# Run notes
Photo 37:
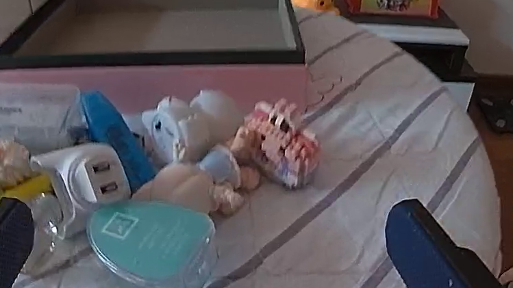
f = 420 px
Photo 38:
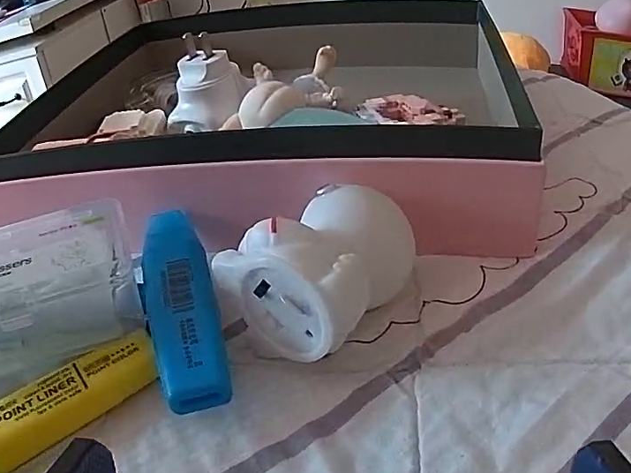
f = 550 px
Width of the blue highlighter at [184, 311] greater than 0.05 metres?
no
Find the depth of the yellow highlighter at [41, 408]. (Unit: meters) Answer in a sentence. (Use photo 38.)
Looking through the camera, the yellow highlighter at [41, 408] is about 0.166 metres away.
